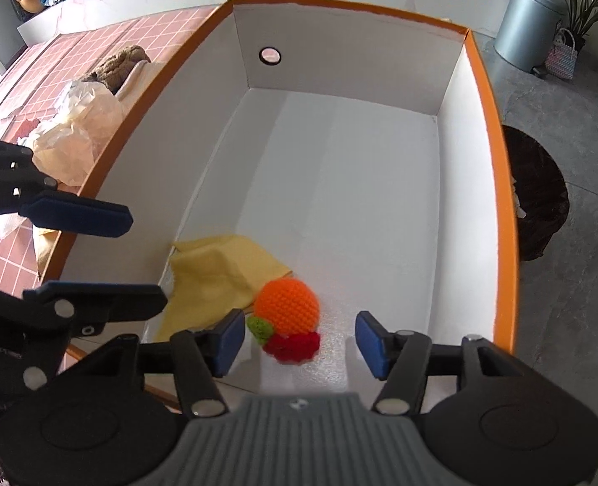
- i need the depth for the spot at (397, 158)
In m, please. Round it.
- 0.27 metres
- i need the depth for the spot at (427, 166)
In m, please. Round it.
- 0.26 metres
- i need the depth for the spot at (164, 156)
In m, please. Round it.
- 0.21 metres
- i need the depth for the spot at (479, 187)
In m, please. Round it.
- 0.16 metres
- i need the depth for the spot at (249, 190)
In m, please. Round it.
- 0.26 metres
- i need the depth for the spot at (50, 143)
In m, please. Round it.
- 0.20 metres
